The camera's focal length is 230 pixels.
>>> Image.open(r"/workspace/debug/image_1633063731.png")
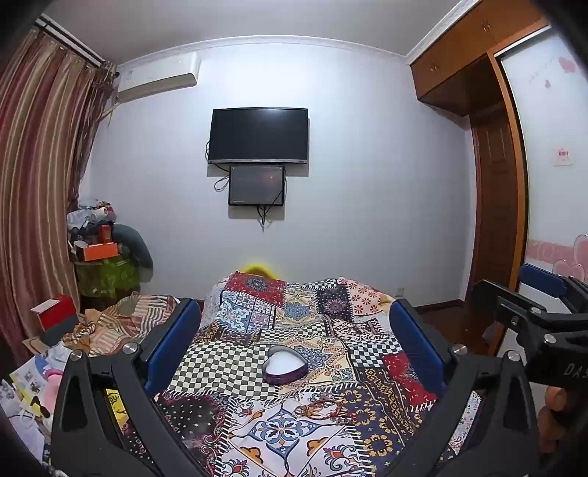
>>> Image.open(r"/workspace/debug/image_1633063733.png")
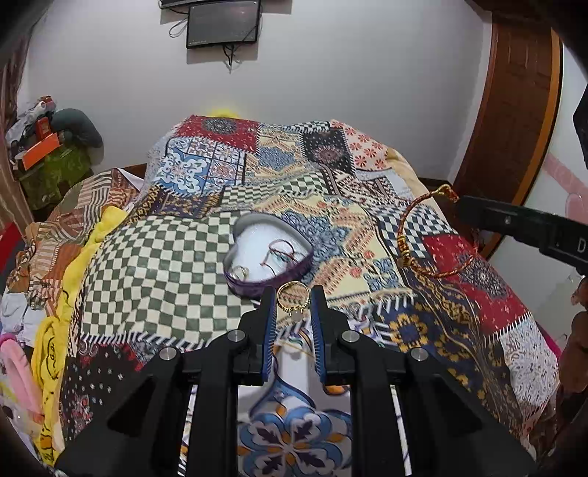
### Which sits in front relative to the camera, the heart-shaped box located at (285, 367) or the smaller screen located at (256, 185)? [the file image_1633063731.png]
the heart-shaped box

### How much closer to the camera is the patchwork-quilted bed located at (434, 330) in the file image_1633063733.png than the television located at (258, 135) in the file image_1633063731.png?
131.8 centimeters

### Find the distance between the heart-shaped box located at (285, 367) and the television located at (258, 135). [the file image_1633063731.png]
roughly 148.4 centimeters

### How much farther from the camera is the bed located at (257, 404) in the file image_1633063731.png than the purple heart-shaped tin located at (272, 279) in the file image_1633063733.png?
10.4 centimeters

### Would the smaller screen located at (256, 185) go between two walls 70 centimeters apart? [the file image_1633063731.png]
yes

